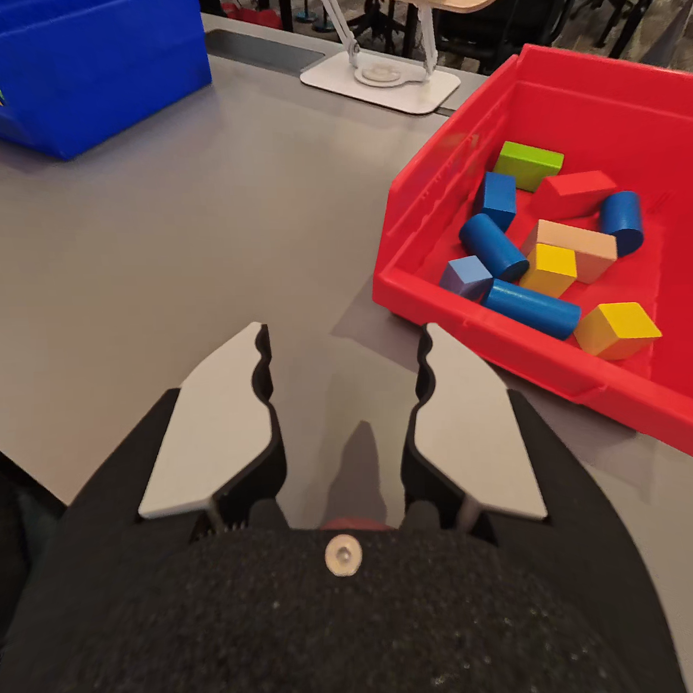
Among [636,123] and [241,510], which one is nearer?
[241,510]

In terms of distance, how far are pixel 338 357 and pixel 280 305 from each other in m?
0.068

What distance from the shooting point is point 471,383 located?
9.1cm

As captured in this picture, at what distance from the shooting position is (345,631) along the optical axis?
1.63 inches

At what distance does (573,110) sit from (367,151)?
212 millimetres

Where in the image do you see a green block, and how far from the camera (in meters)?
(528, 165), 0.311 meters

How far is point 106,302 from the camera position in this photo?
24.4cm

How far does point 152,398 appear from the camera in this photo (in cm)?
20.3

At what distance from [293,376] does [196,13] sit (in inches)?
20.79

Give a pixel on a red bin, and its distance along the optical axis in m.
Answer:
(532, 361), 0.174 m

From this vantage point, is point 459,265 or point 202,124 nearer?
point 459,265

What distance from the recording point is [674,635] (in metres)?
0.144

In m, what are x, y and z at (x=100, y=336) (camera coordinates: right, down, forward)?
(-0.186, -0.007, 0.227)

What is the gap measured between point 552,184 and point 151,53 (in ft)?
1.619

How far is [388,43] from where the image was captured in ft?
7.278

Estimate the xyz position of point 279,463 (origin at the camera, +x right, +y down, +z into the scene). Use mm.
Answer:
(-17, 30, 76)

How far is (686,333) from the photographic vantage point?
0.685 feet

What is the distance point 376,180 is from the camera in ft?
1.122

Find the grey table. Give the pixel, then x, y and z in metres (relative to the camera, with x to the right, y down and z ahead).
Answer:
(183, 241), at (-0.154, -0.099, 0.283)

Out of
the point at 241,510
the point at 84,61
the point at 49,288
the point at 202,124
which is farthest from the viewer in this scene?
the point at 202,124
